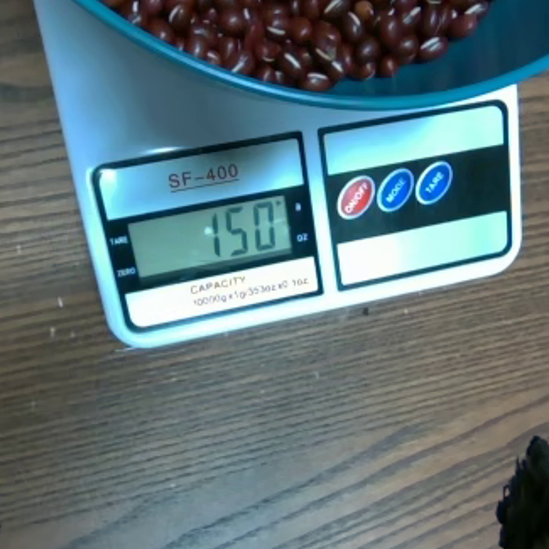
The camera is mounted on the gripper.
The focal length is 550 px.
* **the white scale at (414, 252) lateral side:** Right.
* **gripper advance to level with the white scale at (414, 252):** 4.4 inches.
